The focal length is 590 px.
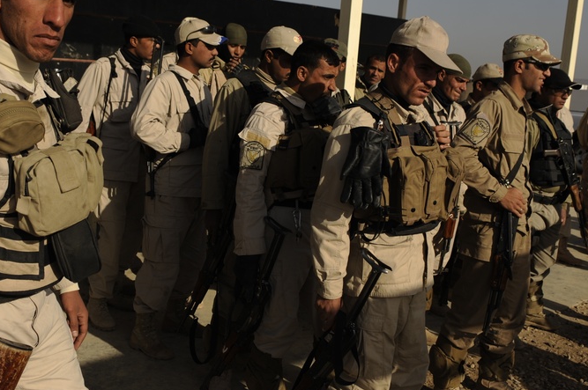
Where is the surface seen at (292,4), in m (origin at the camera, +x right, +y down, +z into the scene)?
(-0.04, -3.00, 9.38)

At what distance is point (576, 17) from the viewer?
8464 mm

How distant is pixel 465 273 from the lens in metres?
3.64

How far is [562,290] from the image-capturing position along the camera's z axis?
19.5 ft

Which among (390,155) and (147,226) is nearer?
(390,155)

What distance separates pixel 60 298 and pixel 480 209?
2.54m

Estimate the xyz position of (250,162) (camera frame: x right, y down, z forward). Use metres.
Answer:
(-0.22, -0.17, 3.01)

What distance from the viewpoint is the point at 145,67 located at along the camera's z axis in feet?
14.6

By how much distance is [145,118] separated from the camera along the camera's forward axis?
11.9 ft

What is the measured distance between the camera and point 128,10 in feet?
25.0

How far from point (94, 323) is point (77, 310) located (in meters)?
2.26

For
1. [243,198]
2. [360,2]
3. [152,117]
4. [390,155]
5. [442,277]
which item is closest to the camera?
[390,155]

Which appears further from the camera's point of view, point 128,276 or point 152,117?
point 128,276

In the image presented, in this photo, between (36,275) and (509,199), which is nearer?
(36,275)

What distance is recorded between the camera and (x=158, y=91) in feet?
12.3

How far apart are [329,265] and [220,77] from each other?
2.39 meters

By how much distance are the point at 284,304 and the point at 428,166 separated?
1.10 m

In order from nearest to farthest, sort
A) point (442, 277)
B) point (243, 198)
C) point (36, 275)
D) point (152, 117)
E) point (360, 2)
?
1. point (36, 275)
2. point (243, 198)
3. point (152, 117)
4. point (442, 277)
5. point (360, 2)

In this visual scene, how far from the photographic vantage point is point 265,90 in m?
3.68

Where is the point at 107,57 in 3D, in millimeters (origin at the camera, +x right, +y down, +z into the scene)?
(-1391, -1029, 4314)

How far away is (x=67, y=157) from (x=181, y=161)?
2.25m

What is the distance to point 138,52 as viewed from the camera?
4367 mm

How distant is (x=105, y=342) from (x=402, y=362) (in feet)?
6.82
